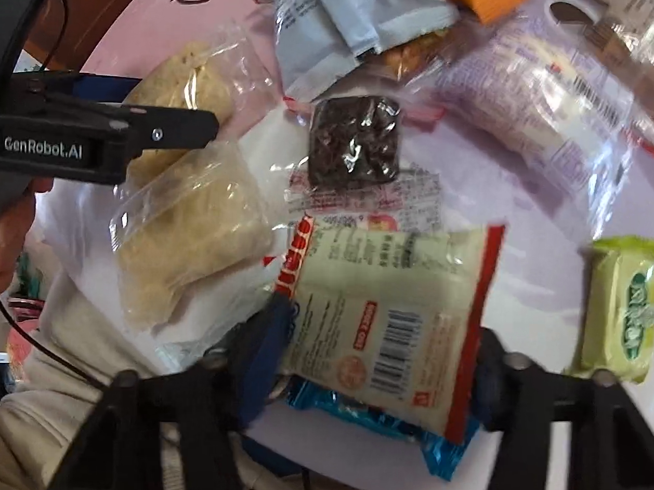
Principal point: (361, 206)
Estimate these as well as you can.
If the camera's axes are x right, y down, z forward, what are the coordinates of the blue wrapper relative to the camera, in mm?
27, 83, 86
